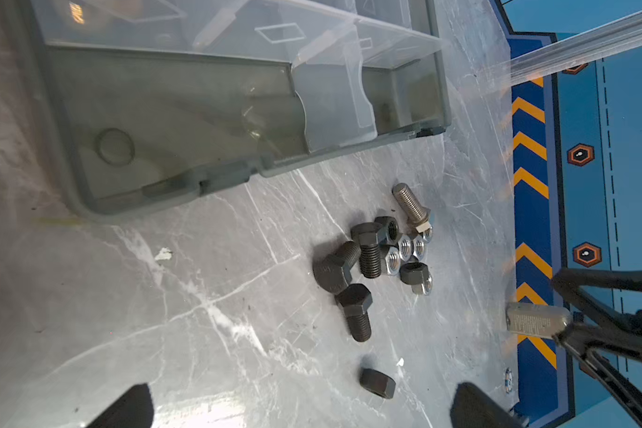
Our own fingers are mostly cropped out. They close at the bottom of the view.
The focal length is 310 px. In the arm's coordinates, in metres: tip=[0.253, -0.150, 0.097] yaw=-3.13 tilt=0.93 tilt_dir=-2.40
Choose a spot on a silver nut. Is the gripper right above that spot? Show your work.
Silver nut: at (419, 243)
Where the gripper would land: (175, 347)
Error right in the picture ~ 0.246 m
Error up in the picture ~ 0.054 m
Picture right, in the arm's axes = (cos(yaw), sin(yaw)) = (cos(-3.13), sin(-3.13)) = (-1.000, -0.012)
Picture up, in the arm's axes = (-sin(yaw), cos(yaw)) = (0.012, -1.000)
Move = error right * picture right + error up * picture up = 0.246 * (-1.000, -0.012) + 0.054 * (0.012, -1.000) = (-0.245, -0.057) m
New position = tip + move = (0.253, -0.150) + (-0.245, -0.057) = (0.008, -0.207) m
Distance to move = sqrt((-0.245)**2 + (-0.057)**2) = 0.252 m
Lined up (within 0.02 m)? 0.252 >= 0.02, so no
